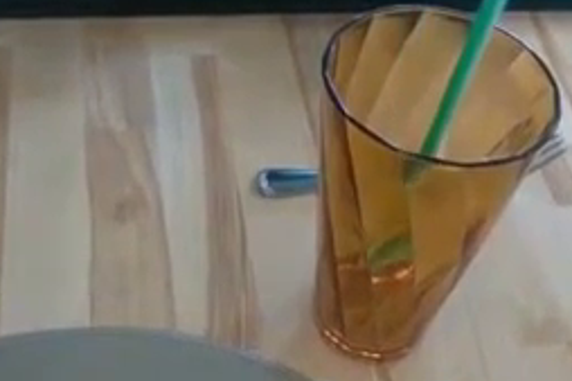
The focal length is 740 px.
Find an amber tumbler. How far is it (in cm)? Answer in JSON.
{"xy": [413, 204], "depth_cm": 27.0}
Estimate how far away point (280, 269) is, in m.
0.408
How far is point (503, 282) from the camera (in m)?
0.422
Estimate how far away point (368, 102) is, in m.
0.309
